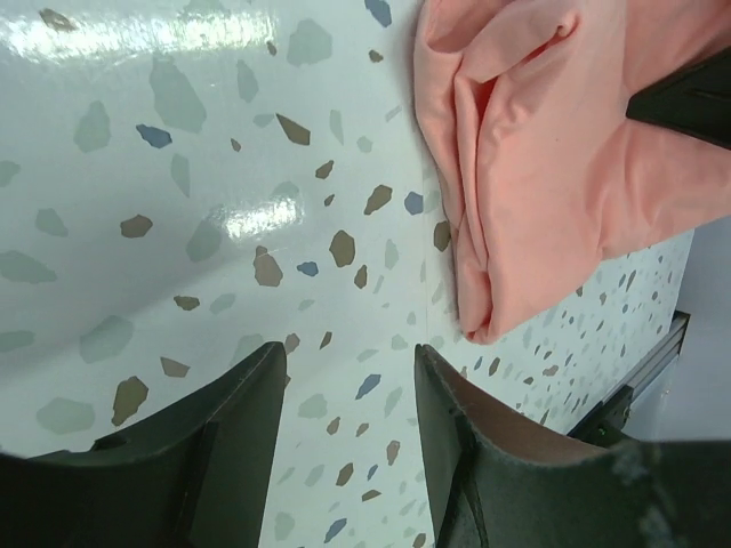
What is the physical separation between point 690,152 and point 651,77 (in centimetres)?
5.5

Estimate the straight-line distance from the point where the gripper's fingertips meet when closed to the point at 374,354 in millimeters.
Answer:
108

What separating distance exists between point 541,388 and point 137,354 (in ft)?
1.20

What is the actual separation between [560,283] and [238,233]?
0.720ft

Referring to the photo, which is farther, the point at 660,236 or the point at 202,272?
the point at 660,236

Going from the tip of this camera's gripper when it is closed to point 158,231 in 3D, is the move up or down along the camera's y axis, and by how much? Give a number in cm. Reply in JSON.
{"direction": "up", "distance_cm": 4.1}

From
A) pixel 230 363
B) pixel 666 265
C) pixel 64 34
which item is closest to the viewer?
pixel 64 34

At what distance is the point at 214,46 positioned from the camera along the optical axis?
0.15 meters

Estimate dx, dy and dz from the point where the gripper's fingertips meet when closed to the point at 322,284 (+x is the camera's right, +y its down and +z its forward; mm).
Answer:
(-16, -21, 67)

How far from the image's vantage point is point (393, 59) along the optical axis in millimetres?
202

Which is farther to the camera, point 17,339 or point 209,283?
point 209,283

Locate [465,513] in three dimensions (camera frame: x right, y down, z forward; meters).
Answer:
(0.015, 0.039, 0.073)

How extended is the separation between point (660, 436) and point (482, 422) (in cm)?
90.1

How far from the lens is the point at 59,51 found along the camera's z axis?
0.13m

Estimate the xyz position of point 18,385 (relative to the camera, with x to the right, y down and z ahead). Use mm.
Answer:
(-117, 36, 146)

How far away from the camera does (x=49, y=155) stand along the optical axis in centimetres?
13.3

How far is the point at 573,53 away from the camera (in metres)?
0.21

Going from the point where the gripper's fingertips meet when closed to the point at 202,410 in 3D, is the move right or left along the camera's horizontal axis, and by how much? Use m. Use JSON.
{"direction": "left", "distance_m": 0.026}

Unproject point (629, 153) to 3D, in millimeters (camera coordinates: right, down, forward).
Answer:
(169, -82, 290)

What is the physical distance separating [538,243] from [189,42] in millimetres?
219

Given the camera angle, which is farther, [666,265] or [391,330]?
[666,265]

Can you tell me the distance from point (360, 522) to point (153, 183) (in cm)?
25.4

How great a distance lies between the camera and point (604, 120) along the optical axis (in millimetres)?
281

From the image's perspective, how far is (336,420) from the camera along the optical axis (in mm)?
251

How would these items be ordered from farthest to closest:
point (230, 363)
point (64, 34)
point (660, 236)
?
1. point (660, 236)
2. point (230, 363)
3. point (64, 34)

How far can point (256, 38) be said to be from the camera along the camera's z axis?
0.16 metres

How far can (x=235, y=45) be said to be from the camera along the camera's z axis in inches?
6.18
